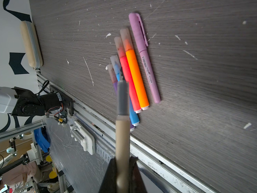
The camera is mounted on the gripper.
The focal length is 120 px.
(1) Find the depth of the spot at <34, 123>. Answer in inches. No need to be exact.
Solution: ~27 inches
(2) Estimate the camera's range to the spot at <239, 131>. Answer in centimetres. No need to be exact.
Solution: ~14 centimetres
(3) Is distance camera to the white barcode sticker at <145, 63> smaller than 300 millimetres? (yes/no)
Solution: yes
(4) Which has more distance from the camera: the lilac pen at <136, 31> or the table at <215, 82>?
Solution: the lilac pen
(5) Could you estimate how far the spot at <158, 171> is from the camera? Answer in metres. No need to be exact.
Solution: ~0.22 metres
